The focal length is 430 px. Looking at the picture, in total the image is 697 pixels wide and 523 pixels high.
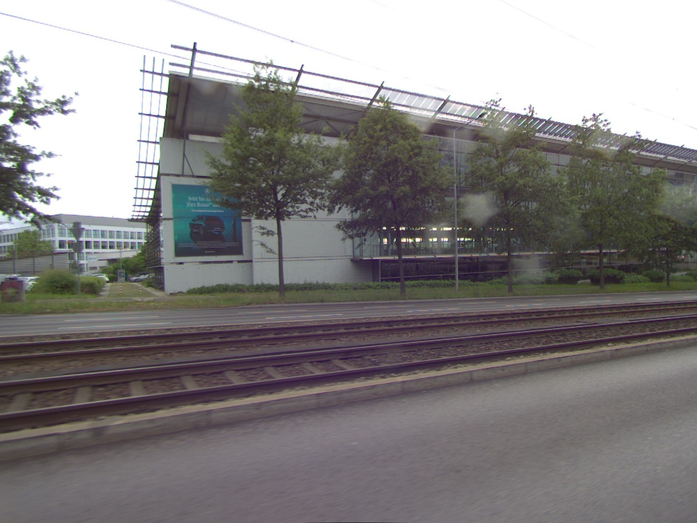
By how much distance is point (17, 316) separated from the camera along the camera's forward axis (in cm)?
1570

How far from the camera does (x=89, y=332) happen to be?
32.1 feet

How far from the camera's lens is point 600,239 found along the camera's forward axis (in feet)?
112

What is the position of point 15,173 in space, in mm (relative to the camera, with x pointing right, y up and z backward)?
(-13407, 3405, -17664)

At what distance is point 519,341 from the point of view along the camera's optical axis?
8954mm

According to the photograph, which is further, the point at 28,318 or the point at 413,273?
the point at 413,273

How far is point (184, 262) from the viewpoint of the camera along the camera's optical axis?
37.1 m

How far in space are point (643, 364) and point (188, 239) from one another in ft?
118

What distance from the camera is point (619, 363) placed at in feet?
21.2

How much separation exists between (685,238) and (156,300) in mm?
47942

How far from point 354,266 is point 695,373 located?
3771 centimetres

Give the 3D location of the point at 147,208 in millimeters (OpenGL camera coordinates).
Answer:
(-24237, 6168, -52501)

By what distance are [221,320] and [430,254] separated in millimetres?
35769

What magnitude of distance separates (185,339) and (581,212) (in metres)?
35.0

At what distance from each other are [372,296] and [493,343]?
16895 mm

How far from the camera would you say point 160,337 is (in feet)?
30.8

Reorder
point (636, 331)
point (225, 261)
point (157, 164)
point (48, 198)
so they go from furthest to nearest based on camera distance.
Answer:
point (157, 164) > point (225, 261) > point (48, 198) > point (636, 331)

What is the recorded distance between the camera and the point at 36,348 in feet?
26.9

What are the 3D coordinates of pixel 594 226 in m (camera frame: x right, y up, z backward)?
(19.65, 2.69, -33.84)

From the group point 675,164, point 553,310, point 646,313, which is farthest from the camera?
point 675,164

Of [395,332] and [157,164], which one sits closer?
[395,332]

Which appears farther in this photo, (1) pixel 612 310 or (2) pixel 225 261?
(2) pixel 225 261

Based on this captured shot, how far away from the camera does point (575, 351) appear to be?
6781 mm
